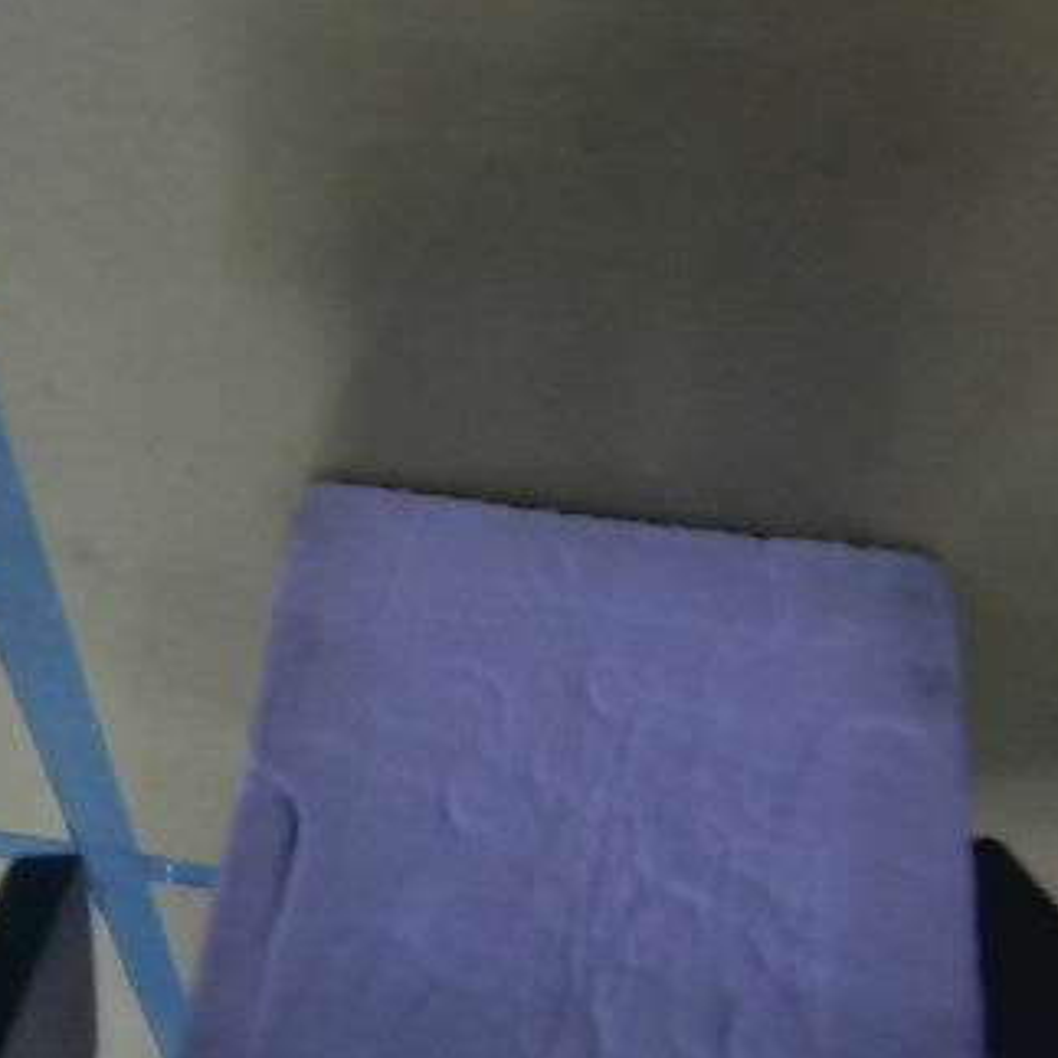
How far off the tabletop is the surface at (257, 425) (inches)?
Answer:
0 in
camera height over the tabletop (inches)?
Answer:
3 in
